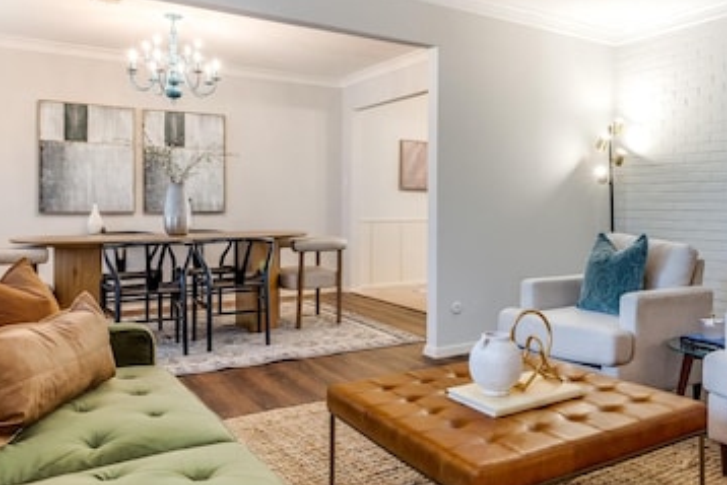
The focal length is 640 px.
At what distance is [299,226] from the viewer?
25.0 feet

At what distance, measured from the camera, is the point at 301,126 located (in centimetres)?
759

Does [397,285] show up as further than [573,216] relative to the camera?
Yes

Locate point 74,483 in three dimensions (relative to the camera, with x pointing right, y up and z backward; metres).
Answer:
(-0.62, -0.53, -1.56)

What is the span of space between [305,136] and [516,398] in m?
5.97

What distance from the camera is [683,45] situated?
4502 millimetres

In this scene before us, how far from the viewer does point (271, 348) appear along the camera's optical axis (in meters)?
4.85

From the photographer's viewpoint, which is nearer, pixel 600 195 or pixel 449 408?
pixel 449 408

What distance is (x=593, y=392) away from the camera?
2126 millimetres

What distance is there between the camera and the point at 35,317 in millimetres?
2267

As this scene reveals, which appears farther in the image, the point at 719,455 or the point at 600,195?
the point at 600,195

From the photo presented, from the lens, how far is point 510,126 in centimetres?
465

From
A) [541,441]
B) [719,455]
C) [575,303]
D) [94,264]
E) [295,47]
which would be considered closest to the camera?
[541,441]

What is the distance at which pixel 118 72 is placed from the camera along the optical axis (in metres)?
6.65

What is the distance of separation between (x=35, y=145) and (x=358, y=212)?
10.6 ft

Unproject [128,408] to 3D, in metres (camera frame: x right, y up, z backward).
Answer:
(-0.65, -0.48, -2.01)

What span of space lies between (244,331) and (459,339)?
6.24 ft

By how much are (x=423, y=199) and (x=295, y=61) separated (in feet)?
8.16

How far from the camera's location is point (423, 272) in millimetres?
8423

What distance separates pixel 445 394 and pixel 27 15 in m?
4.89

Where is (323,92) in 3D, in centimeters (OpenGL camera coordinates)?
(-42, 176, -769)

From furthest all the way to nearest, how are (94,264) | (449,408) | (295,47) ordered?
(295,47), (94,264), (449,408)

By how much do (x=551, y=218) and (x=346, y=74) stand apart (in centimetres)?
345
